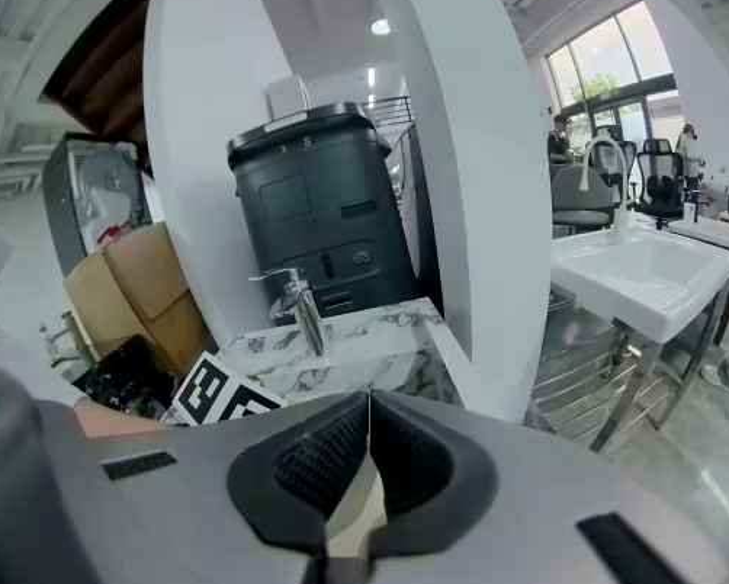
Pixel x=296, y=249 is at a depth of 29 in.
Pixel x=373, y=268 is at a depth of 30 in.
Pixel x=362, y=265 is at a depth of 30 in.
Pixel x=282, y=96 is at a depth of 53 in.
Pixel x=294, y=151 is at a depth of 24 in.
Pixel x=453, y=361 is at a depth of 10 in.
